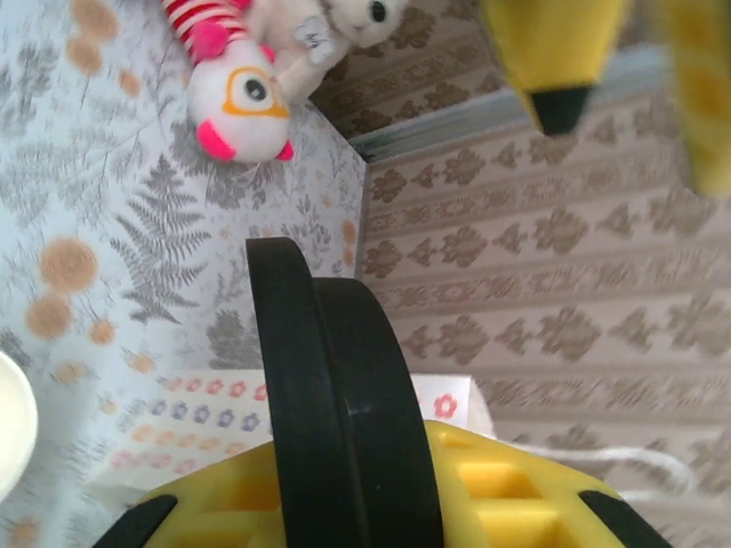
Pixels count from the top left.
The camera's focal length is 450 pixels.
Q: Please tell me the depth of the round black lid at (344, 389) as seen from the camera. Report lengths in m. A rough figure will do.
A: 0.06 m
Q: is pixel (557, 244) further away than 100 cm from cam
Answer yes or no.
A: No
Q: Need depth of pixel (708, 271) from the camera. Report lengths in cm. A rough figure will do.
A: 49 cm
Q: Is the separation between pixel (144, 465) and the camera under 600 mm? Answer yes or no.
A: Yes
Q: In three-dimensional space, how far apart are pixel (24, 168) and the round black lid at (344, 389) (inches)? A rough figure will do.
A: 14 in
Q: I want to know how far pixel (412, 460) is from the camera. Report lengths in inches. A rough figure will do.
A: 2 in
